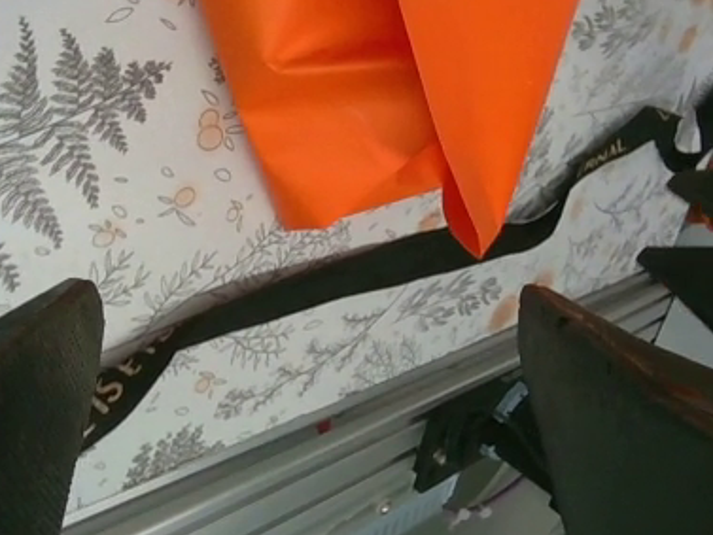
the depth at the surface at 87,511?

0.315 meters

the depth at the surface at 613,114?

0.500 meters

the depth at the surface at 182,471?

0.348 meters

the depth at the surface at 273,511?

0.425 meters

